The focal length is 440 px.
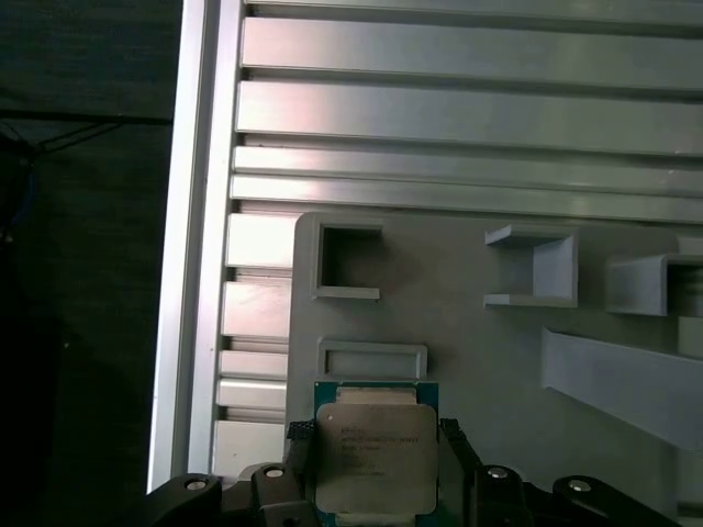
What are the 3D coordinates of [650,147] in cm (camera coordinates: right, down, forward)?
(17.7, -7.1, 25.4)

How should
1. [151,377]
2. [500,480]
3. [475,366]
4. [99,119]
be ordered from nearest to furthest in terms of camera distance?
[500,480] → [475,366] → [99,119] → [151,377]

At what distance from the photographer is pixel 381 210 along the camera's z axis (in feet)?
0.84

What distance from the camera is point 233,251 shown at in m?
0.25

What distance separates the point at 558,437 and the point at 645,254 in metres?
0.12

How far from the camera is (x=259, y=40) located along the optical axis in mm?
260

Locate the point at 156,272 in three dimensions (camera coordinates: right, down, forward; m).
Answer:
(-0.488, 0.012, 1.099)

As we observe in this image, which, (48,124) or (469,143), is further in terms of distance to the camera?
(48,124)

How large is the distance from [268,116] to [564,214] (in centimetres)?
18.2

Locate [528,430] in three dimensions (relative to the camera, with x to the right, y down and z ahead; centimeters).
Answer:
(9.9, 9.0, 24.0)

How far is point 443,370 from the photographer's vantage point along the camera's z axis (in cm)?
24.1

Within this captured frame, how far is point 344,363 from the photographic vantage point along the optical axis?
9.22 inches

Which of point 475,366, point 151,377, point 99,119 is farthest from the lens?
point 151,377

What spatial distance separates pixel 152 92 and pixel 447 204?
1134 mm

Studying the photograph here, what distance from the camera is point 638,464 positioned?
23.9 cm

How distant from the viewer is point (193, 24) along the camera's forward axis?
0.853 feet

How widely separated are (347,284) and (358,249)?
21mm

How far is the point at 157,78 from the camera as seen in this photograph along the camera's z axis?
1137 mm

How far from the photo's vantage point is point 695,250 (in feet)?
0.82

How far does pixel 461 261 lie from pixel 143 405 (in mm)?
1065

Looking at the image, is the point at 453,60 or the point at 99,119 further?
the point at 99,119

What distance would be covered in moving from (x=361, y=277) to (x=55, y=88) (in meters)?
1.29
